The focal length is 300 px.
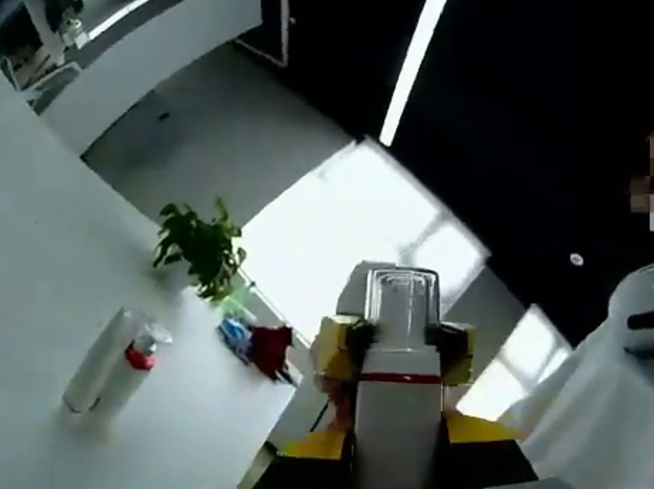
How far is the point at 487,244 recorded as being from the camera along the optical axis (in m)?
2.739

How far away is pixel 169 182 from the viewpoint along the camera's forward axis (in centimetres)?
267.2

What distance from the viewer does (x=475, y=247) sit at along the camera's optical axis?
2715mm

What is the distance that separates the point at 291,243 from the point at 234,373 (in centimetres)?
180.6

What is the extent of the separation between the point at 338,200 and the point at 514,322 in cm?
208.1

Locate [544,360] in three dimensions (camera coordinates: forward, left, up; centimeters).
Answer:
(232.8, -221.3, -116.9)

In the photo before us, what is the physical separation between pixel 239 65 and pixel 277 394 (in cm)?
361.9

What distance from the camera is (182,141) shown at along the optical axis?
2.789 metres

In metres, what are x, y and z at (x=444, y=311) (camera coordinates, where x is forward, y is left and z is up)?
(2.448, -1.029, -0.579)

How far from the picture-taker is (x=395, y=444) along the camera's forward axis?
8.3 centimetres

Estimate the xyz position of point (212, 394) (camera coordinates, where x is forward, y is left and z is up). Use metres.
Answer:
(0.608, 0.285, -0.338)

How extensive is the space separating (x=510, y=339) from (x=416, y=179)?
6.082ft

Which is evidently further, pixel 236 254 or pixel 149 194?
pixel 149 194

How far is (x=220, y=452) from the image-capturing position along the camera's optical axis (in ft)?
1.375

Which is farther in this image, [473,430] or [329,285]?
[329,285]

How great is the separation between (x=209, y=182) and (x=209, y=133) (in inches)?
22.84

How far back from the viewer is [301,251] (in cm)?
260.8

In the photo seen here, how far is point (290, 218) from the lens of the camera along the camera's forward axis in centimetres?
268.0

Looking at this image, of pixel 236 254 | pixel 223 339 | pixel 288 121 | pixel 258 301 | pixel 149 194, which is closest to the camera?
pixel 223 339

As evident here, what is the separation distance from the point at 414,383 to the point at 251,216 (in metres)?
2.670

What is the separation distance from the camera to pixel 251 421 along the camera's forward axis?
0.650 meters

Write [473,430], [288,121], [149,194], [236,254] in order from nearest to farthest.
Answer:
[473,430]
[236,254]
[149,194]
[288,121]

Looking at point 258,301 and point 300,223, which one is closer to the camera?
point 258,301
